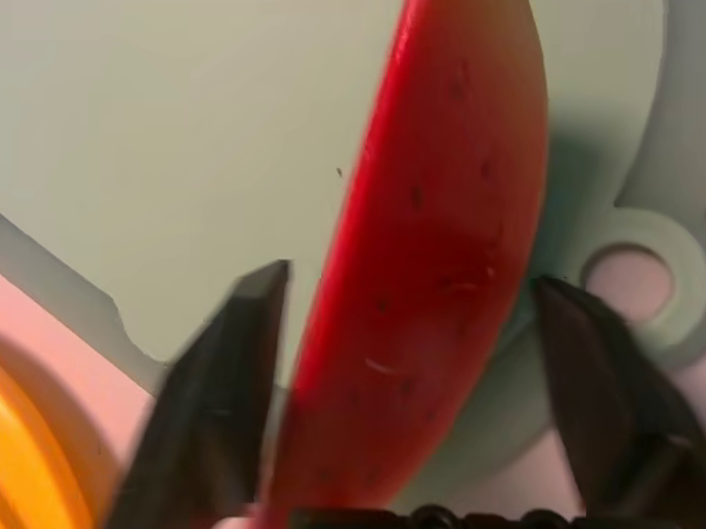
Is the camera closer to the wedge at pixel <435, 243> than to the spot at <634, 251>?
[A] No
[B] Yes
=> B
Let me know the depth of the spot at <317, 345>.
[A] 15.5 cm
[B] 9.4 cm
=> B
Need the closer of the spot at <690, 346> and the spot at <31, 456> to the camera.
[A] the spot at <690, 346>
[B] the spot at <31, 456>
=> A
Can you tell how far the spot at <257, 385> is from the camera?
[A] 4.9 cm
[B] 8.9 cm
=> B
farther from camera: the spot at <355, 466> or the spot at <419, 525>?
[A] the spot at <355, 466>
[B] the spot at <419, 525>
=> A
